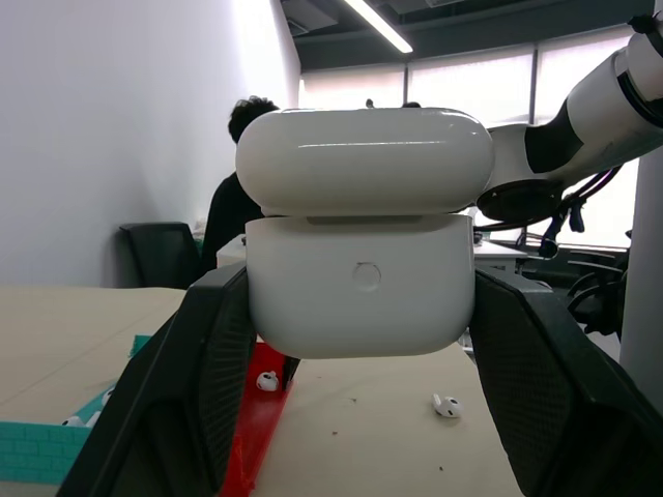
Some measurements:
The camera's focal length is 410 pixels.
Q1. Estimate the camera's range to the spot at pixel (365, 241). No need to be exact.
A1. 86 mm

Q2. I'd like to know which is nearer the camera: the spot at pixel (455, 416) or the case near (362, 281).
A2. the case near (362, 281)

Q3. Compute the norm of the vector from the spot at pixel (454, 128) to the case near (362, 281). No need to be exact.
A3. 35 mm

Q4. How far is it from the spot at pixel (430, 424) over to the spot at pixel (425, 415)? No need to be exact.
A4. 12 mm

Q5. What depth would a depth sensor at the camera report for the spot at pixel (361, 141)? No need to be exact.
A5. 77 mm

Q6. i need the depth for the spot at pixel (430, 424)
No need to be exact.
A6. 316 mm

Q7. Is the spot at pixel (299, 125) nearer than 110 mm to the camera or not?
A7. yes

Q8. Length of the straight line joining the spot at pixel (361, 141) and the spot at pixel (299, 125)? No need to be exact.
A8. 12 mm

